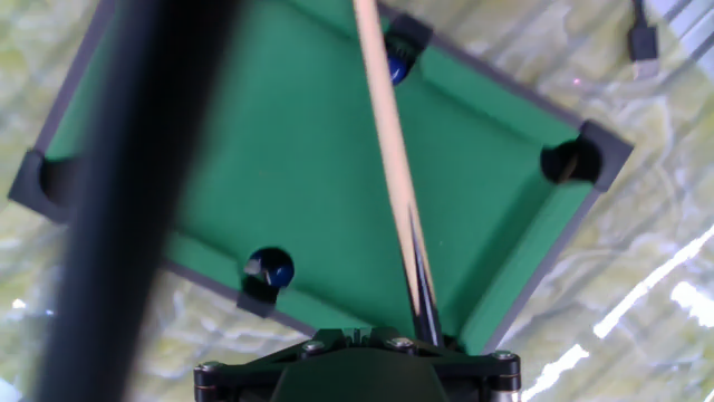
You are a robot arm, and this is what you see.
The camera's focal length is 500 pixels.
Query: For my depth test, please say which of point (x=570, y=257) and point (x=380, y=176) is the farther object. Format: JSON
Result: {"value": "point (x=570, y=257)"}
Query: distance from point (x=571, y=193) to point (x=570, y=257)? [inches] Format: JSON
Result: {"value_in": 4.3}
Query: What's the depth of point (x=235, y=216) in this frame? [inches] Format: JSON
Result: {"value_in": 14.3}
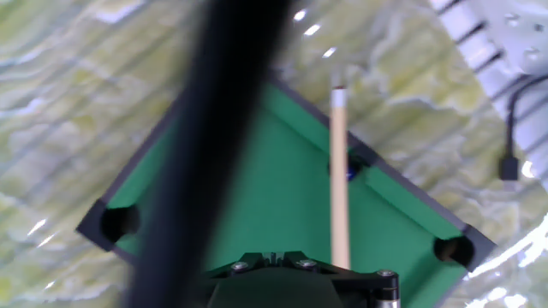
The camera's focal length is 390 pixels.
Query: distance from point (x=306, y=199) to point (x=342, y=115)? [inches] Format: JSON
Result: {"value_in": 3.9}
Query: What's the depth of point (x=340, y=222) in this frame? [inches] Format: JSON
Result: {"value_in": 14.8}
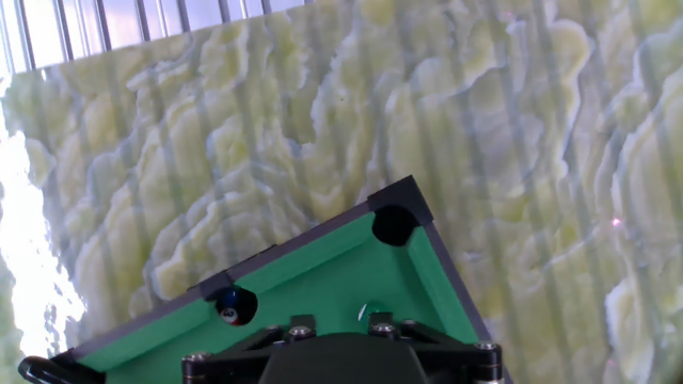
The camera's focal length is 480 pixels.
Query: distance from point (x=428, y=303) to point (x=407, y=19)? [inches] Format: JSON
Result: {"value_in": 10.0}
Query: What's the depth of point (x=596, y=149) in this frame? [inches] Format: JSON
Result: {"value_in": 16.9}
